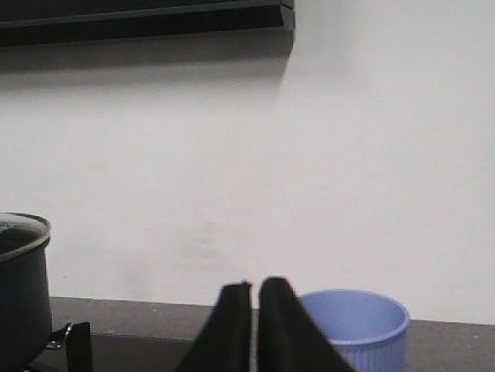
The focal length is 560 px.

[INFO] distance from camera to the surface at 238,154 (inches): 25
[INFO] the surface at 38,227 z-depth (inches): 18
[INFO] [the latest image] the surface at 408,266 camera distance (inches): 23
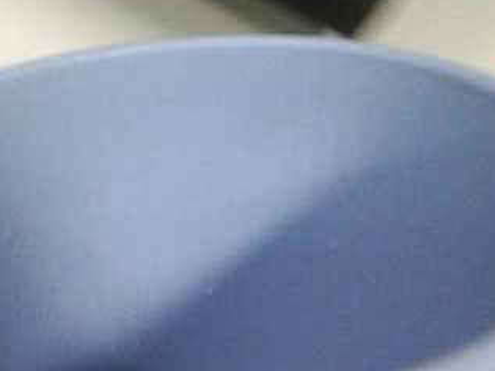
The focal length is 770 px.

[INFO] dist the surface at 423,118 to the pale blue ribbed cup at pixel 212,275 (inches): 2
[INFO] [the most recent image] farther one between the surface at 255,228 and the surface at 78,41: surface at 78,41
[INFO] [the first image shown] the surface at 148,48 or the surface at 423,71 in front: surface at 423,71
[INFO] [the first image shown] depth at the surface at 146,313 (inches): 26
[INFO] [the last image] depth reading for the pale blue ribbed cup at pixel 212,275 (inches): 5
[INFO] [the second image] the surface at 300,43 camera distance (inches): 5
